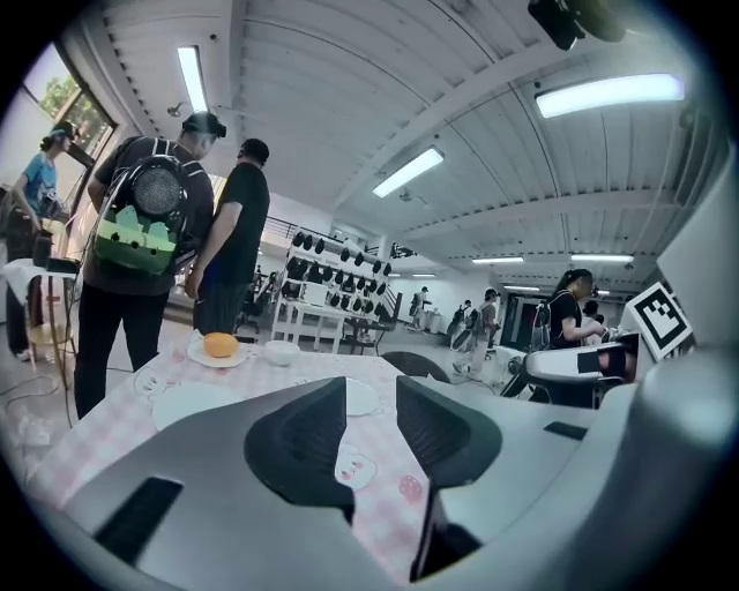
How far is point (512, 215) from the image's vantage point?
230.0cm

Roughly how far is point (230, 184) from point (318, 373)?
101.5 centimetres

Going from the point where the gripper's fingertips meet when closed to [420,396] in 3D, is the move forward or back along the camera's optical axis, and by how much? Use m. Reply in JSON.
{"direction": "back", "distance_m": 0.026}

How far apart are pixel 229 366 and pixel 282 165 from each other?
3516 millimetres

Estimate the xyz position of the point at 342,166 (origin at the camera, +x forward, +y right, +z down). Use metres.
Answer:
(2.460, -0.443, -2.092)

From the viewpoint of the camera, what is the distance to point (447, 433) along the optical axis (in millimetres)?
62

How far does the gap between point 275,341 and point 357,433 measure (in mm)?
364

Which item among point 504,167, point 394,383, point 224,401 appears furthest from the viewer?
point 504,167

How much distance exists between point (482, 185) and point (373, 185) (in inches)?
69.48

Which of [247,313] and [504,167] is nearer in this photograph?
[504,167]

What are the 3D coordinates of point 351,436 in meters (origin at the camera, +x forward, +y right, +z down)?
(0.242, -0.030, 0.236)

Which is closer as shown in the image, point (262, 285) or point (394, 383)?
point (394, 383)

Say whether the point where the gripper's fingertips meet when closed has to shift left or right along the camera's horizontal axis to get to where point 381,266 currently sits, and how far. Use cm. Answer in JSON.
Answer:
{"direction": "right", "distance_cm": 25.2}

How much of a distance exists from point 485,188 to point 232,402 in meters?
3.303

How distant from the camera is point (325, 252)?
10.122ft

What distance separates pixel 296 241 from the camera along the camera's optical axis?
2773 millimetres

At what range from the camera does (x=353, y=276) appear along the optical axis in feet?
11.259

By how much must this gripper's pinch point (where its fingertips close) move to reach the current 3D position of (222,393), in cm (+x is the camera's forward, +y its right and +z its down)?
(13.1, -27.9, 12.8)

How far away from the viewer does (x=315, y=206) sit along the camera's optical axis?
3424 mm

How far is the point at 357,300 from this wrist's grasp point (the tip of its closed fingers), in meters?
3.396

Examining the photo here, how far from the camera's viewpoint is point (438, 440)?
6.7 cm

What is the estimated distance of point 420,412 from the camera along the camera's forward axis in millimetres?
82

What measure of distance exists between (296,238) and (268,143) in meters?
1.623

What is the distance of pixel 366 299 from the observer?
3589 millimetres

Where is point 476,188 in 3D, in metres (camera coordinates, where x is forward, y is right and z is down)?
(2.211, 1.646, -1.644)

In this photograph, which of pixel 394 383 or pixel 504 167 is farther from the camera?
pixel 504 167

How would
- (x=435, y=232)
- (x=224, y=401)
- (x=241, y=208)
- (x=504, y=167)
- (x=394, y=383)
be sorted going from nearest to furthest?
(x=224, y=401) → (x=394, y=383) → (x=241, y=208) → (x=504, y=167) → (x=435, y=232)
